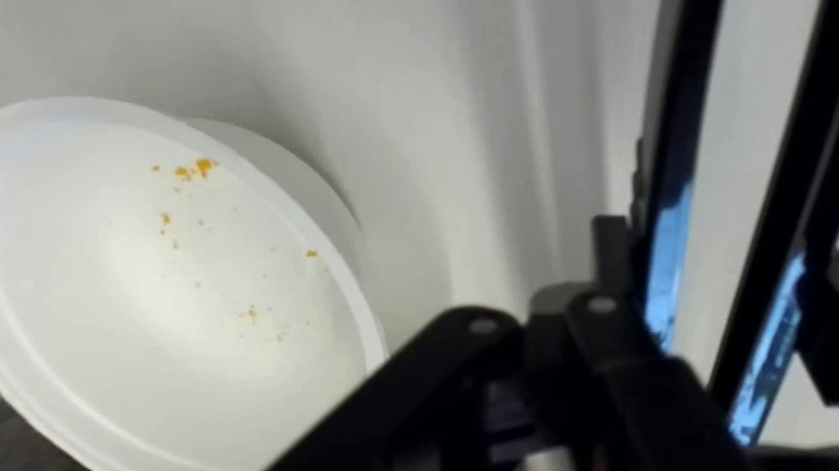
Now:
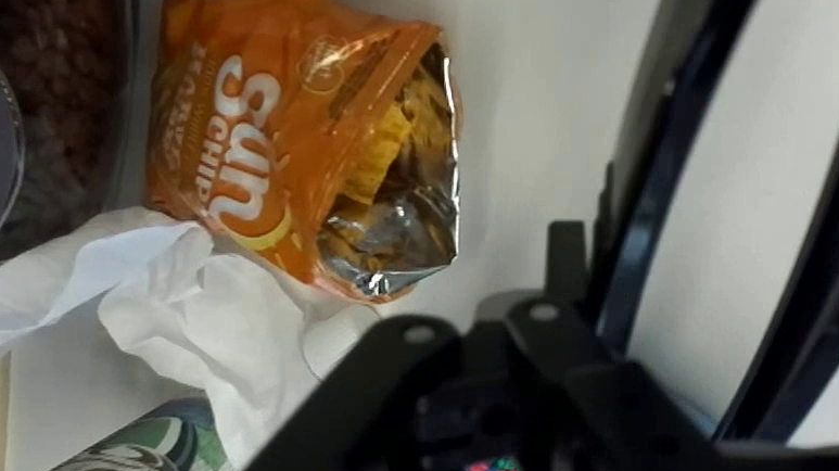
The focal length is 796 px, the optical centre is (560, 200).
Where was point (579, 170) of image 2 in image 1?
out of view
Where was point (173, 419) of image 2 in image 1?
out of view
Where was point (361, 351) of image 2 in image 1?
on the gripper
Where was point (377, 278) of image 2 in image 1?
out of view
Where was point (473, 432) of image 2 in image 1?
on the gripper
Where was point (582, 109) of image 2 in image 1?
hidden
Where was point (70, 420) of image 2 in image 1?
out of view
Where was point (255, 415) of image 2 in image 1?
out of view
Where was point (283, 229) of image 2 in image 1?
out of view
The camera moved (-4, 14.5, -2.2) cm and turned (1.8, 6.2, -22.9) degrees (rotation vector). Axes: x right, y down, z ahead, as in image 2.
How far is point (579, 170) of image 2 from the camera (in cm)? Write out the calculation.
In image 1: out of view, so can't triangulate
Depth by eye: about 32.5 cm
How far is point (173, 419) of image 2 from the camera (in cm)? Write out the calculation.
In image 1: out of view, so can't triangulate
Depth by eye: about 39.5 cm
